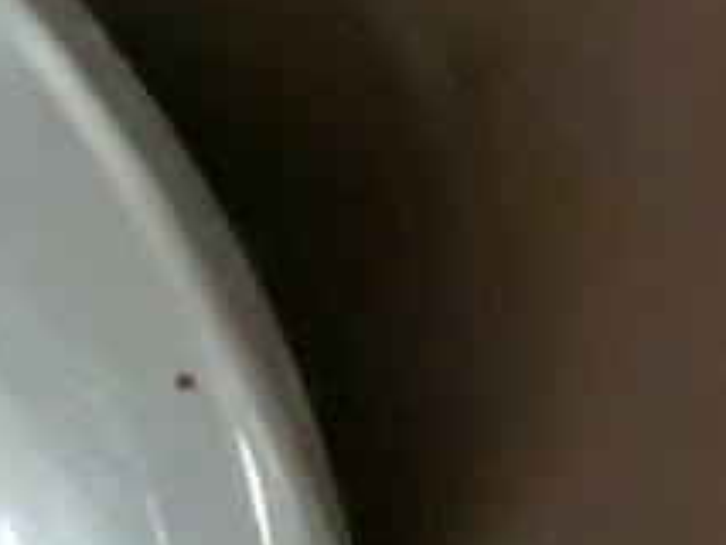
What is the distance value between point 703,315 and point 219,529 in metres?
0.051

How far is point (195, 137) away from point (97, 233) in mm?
13

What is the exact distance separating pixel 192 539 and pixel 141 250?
0.030 metres

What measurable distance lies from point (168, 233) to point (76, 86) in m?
0.015

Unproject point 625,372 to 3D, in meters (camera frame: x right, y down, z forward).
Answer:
(0.021, 0.008, 0.089)

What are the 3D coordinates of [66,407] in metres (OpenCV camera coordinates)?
(-0.029, 0.013, 0.108)

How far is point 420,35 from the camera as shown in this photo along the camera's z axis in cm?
8.3

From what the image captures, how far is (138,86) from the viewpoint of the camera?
0.324 ft

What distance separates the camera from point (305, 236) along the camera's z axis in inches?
3.71

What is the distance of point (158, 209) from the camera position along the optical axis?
9.8 centimetres

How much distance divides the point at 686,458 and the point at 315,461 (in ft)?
0.111

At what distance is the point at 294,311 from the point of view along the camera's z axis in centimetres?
10.1

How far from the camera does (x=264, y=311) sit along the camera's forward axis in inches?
4.05

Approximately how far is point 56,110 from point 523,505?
2.11 inches

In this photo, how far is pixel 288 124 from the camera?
0.089m

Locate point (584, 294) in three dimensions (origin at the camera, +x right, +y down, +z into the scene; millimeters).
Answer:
(17, 2, 87)

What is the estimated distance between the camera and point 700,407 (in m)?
0.089

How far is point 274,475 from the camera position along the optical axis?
10.4cm
